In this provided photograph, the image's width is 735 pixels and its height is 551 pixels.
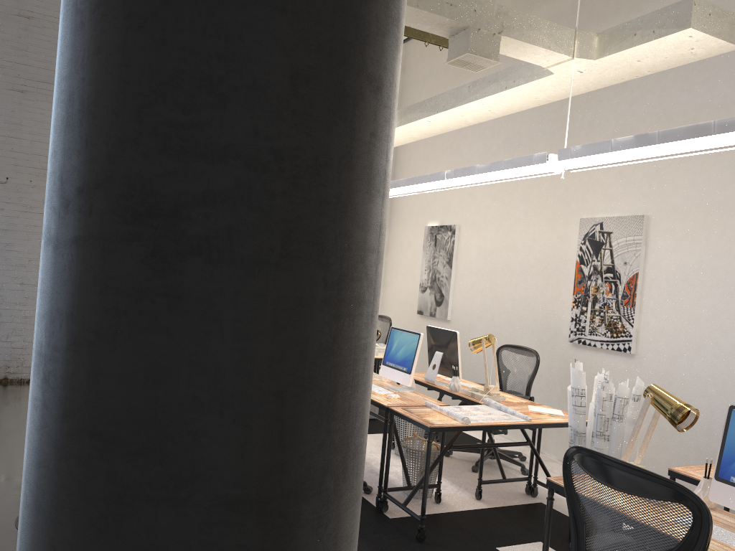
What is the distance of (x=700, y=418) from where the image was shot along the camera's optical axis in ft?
15.9

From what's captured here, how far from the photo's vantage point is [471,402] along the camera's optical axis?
4.92 m

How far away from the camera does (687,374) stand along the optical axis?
196 inches

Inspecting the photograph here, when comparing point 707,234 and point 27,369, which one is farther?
point 27,369

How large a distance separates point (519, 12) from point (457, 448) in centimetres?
279

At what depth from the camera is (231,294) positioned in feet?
2.60

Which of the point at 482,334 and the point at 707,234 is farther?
the point at 482,334

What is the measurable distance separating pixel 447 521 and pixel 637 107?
3.87 metres

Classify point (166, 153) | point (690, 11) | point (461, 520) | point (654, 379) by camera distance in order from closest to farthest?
point (166, 153)
point (690, 11)
point (461, 520)
point (654, 379)

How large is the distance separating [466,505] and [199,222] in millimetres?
4313

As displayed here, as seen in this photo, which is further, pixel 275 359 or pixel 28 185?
pixel 28 185

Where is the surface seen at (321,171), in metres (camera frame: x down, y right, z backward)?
(-0.15, -0.06, -0.84)

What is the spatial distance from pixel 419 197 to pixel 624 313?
3.90 metres

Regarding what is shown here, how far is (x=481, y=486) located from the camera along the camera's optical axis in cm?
512

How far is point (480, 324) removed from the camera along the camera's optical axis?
7.37 meters

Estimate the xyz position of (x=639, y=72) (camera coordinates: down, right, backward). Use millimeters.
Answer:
(-1399, 1793, -4189)

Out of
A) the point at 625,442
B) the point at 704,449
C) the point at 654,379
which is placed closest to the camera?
the point at 625,442

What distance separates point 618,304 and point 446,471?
2.09 meters

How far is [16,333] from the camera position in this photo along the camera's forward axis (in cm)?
738

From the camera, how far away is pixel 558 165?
4.21 metres

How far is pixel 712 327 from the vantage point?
482 centimetres

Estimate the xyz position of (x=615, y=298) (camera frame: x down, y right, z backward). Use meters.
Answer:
(0.12, 2.18, -5.60)

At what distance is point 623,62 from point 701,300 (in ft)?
6.58
